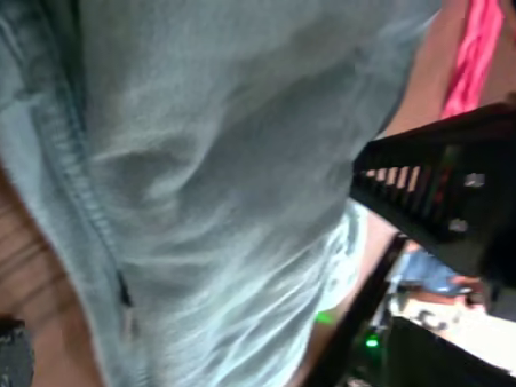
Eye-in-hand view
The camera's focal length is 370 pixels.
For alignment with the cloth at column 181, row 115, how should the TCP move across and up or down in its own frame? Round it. I'd say 0.01 m left and 0.05 m up.
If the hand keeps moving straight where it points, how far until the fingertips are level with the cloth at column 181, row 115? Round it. Estimated 0.02 m.
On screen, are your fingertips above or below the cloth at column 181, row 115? In the frame, the fingertips are below the cloth at column 181, row 115.
